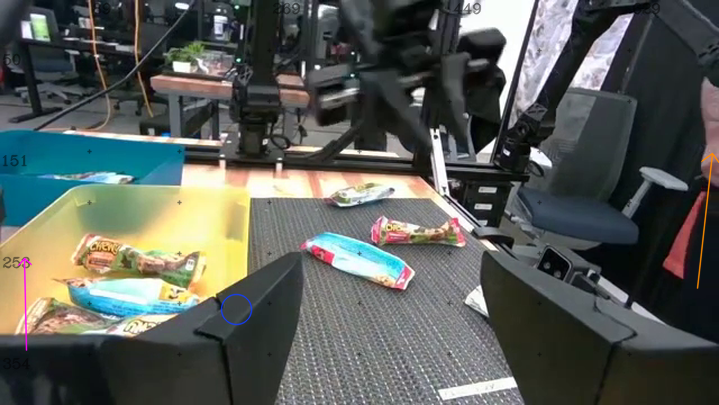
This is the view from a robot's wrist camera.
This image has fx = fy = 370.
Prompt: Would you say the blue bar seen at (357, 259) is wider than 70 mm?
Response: no

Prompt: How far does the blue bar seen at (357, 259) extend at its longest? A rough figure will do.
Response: 135 mm

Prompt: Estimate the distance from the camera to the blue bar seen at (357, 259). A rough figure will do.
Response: 424 mm

